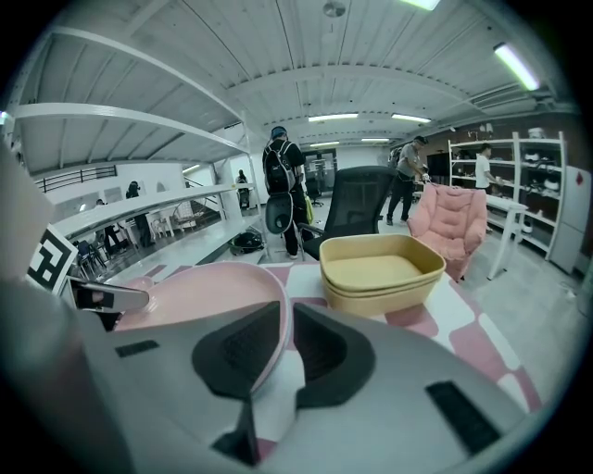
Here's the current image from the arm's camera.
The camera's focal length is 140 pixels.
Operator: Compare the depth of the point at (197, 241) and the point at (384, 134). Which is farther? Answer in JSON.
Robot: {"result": "point at (384, 134)"}
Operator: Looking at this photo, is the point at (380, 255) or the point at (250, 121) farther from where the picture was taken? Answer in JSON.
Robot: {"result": "point at (250, 121)"}
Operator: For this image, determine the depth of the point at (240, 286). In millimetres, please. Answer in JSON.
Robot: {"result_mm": 223}
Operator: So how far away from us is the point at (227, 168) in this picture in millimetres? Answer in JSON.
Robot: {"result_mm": 1761}
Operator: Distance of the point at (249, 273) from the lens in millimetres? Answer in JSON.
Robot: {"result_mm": 232}
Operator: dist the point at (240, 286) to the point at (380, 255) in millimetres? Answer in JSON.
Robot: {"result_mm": 249}
